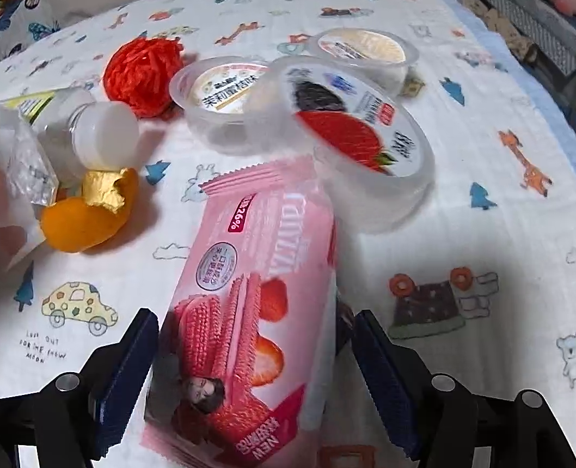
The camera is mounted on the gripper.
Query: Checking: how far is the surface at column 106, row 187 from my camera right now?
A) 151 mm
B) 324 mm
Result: A
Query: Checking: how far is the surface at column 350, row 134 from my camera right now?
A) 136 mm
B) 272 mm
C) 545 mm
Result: A
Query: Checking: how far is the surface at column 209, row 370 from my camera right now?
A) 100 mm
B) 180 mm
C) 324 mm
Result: A
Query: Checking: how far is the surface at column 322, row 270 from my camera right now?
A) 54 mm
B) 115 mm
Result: B
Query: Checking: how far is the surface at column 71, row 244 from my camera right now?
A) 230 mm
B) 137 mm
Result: B
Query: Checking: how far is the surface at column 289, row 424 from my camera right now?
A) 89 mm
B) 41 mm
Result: A
